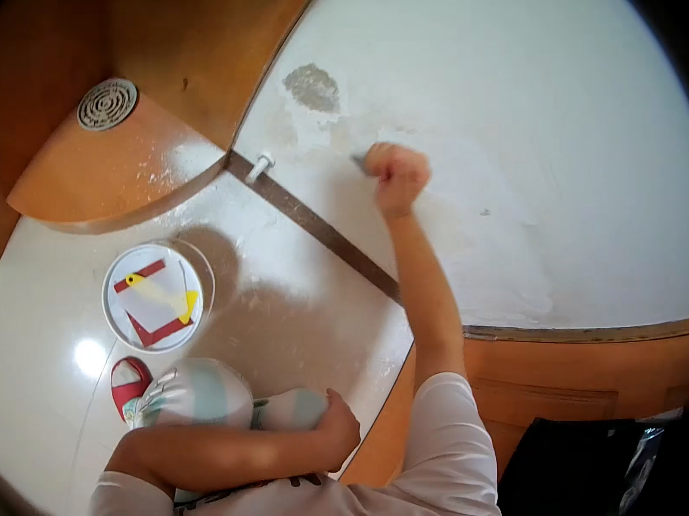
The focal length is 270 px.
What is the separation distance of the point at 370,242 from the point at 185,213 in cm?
42.8

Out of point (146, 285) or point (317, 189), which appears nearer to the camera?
point (146, 285)

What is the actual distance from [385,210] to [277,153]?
26.7 centimetres

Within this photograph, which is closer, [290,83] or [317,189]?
[290,83]

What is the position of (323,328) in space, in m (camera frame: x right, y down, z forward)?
(-0.055, 0.187, 0.685)

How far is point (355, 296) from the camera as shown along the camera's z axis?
764mm

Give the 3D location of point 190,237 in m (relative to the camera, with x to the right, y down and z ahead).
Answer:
(-0.340, -0.047, 0.515)

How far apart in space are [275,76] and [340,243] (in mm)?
432

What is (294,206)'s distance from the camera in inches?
23.38

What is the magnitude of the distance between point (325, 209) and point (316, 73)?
0.309 metres

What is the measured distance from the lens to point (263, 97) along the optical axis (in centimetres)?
33.3

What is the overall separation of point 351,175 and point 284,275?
32.2cm

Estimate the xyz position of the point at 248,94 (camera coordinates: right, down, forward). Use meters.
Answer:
(-0.134, -0.242, 0.316)

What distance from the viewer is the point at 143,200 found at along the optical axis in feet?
1.222

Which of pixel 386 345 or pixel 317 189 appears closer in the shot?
pixel 317 189

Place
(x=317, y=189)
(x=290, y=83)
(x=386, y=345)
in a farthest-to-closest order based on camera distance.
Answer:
(x=386, y=345) > (x=317, y=189) > (x=290, y=83)

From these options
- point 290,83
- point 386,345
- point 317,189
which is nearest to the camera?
point 290,83

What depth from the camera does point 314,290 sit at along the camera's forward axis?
2.236 feet

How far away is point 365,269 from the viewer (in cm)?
72.5

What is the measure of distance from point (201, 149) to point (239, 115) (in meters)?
0.139

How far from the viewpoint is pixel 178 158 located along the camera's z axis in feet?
1.366

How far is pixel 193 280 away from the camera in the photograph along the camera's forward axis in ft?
1.205

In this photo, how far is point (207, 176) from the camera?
52.9cm
